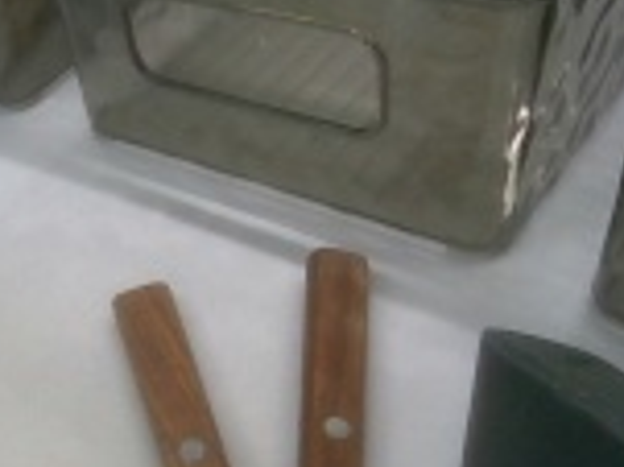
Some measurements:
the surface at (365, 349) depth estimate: 23 centimeters
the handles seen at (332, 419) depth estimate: 21 centimeters
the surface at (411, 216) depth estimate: 26 centimeters
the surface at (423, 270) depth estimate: 26 centimeters
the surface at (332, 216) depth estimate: 28 centimeters
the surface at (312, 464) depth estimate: 20 centimeters
